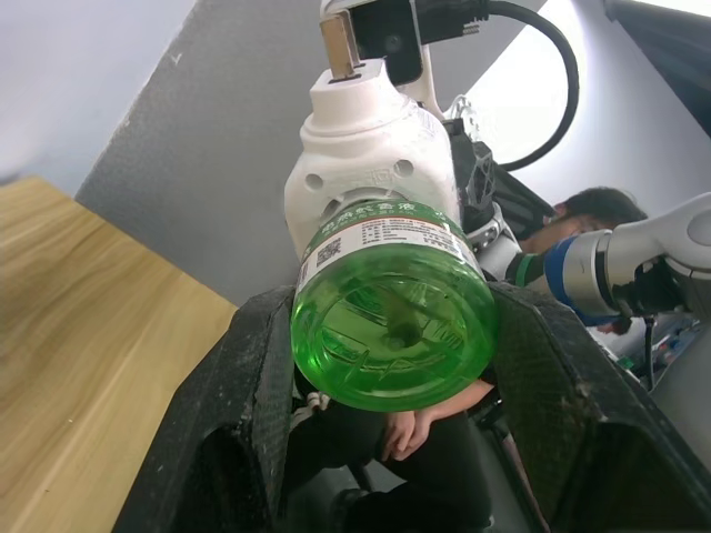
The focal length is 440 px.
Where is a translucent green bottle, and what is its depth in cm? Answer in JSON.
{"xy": [393, 319], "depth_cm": 9.5}
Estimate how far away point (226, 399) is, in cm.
6.2
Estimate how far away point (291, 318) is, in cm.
9.4
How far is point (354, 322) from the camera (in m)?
0.096
